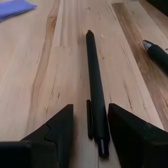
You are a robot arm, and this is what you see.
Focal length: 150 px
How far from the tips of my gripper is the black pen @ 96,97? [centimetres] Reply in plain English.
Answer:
Approximately 0.9 cm.
